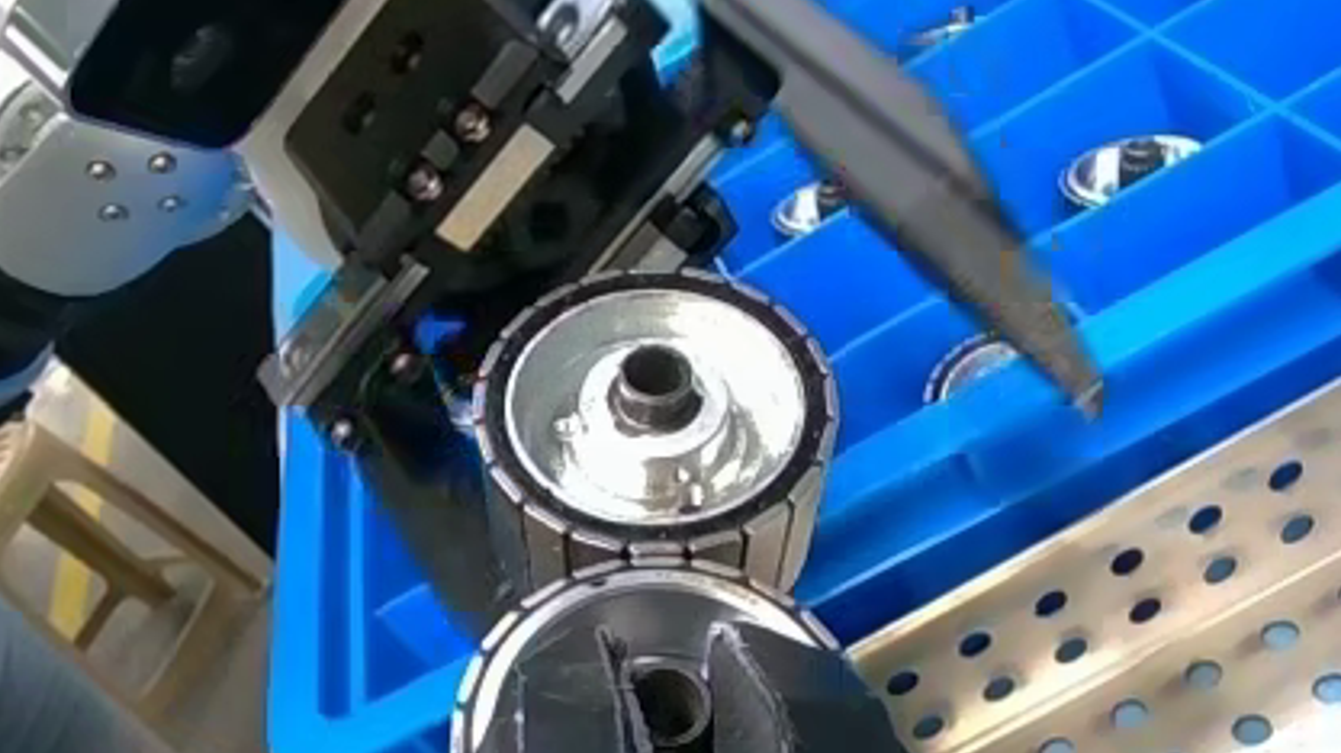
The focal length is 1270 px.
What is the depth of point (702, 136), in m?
0.167
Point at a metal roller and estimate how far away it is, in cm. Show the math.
Position in the image: (654, 407)
Edges: (480, 437), (834, 428)
Size in pixels = √((834 - 480)² + (437 - 428)²) = 354 px
Actual size ≈ 3.2 cm
Depth = focal length × actual size / size in pixels = 1270 × 3.2 / 354 = 11.5 cm
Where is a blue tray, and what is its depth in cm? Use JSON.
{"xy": [1304, 239], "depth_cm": 20.6}
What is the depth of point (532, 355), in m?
0.120
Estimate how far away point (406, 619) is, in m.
0.304
